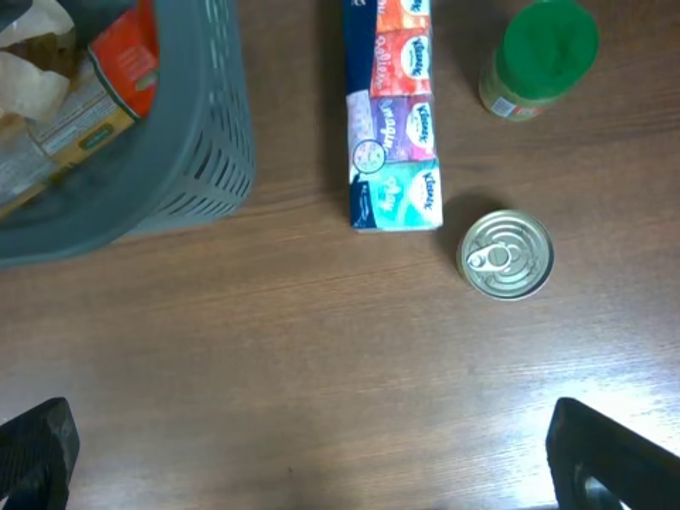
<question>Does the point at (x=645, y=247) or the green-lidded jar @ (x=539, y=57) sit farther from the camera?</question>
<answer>the point at (x=645, y=247)</answer>
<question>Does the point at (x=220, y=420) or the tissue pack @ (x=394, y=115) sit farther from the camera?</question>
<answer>the point at (x=220, y=420)</answer>
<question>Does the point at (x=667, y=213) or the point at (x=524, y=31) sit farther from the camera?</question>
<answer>the point at (x=667, y=213)</answer>
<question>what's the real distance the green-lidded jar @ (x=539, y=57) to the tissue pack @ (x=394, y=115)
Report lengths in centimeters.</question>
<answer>11.1 cm</answer>
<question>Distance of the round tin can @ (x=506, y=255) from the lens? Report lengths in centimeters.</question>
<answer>39.4 cm</answer>
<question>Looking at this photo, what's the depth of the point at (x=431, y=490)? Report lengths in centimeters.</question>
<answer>42.6 cm</answer>
